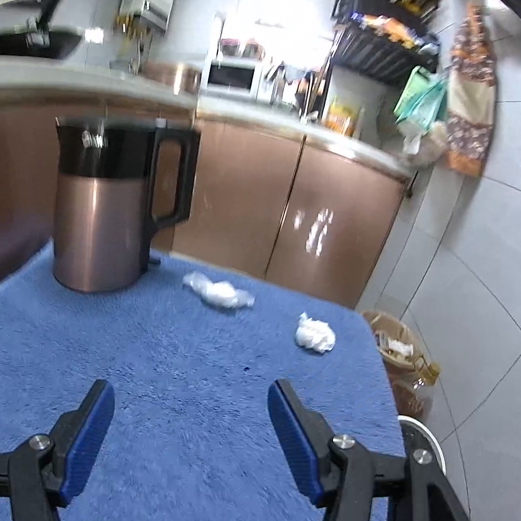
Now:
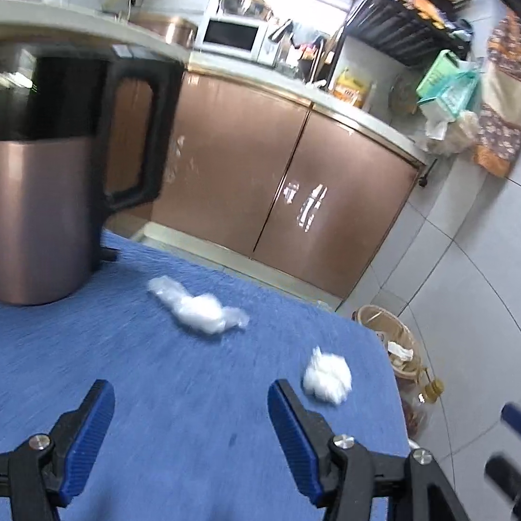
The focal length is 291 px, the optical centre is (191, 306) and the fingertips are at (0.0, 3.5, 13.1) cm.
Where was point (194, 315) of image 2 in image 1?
[215, 295]
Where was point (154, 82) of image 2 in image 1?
[182, 142]
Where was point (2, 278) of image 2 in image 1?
[78, 272]
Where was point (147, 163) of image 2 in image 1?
[180, 196]
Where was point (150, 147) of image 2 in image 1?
[181, 186]
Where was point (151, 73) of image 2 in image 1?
[180, 137]
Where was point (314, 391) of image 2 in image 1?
[303, 344]
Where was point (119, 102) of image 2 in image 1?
[160, 155]
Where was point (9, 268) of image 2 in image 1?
[84, 265]
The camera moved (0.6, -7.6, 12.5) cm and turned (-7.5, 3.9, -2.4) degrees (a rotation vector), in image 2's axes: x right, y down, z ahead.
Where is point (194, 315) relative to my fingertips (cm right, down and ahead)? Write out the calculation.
Same point in image 1: (215, 295)
Lens distortion: small
Corrected for the turn = (215, 295) rotated by (7.5, -3.9, 2.4) degrees = (197, 257)
Parallax in y = 257 - 315 = -58 px
Pixels from centre = 257 - 306 = -49 px
Depth = (focal length * move down - pixels from centre * move ahead) / parallax = (291 * (-7.6) - (-49) * 12.5) / (-58) = (-2211.6 - (-612.5)) / (-58) = -1599.1 / (-58) = 27.6 cm
Right of the camera = (x - centre x) * depth / focal length = (194 - 191) * 27.6 / 291 = 0.3 cm
Down from the camera = (y - centre y) * depth / focal length = (315 - 306) * 27.6 / 291 = 0.9 cm
Offset = (right, down, depth) - fingertips = (0.3, 0.9, 27.6) - (0.0, 3.5, 13.1) = (0.3, -2.6, 14.5) cm
Between the fingers? no
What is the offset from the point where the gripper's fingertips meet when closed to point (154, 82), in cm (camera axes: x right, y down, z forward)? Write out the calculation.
Same point in image 1: (182, 142)
Lens distortion: too large to triangulate
Depth ≈ 19.1 cm
Right of the camera ≈ -3.1 cm
Down from the camera ≈ -19.0 cm
Offset = (right, down, depth) - fingertips = (-3.1, -19.0, 19.1) - (0.0, 3.5, 13.1) = (-3.1, -22.5, 6.0) cm
Between the fingers? no
